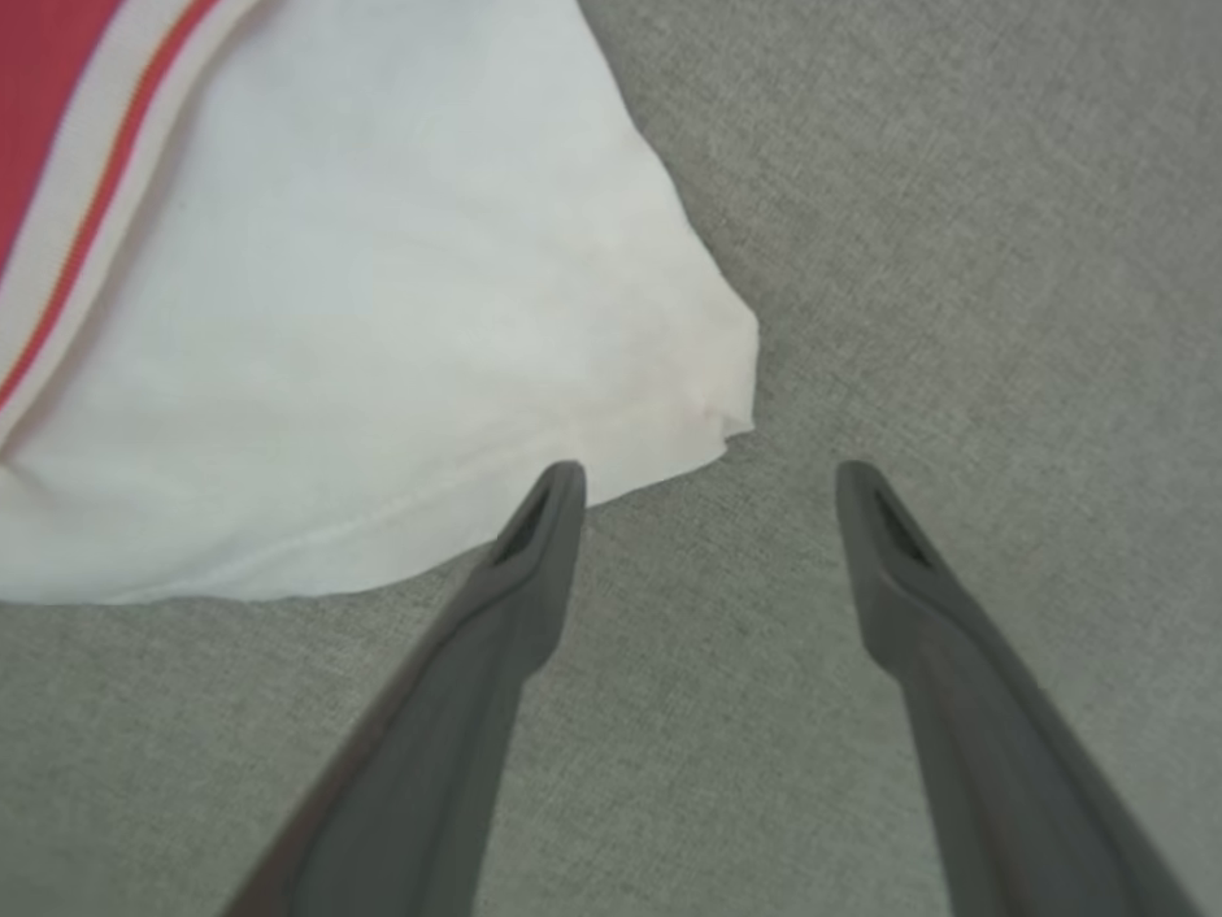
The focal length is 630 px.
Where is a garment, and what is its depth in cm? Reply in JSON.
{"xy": [420, 308], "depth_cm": 12.4}
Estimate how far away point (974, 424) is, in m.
0.154
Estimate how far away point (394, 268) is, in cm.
12.2
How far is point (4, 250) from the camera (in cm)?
10.8
